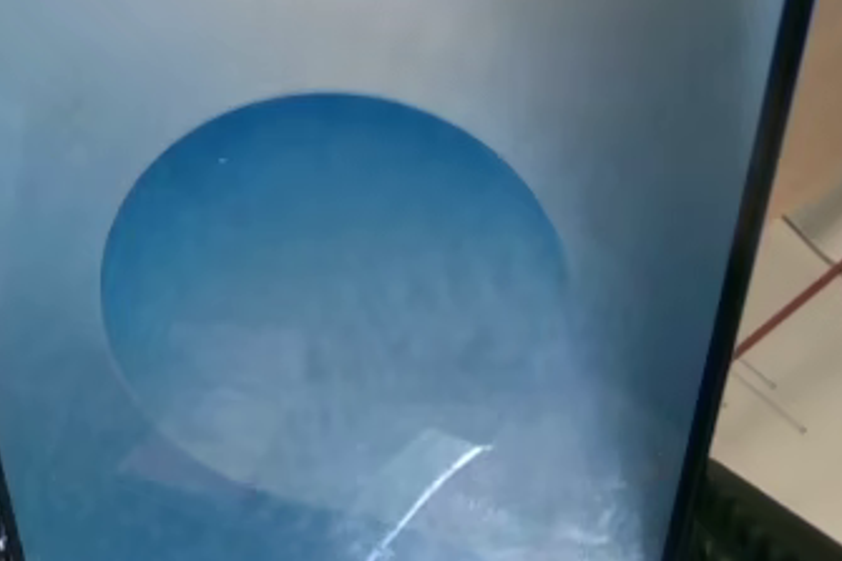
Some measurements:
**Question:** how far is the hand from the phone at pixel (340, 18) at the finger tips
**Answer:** My estimate: 5.7 cm.

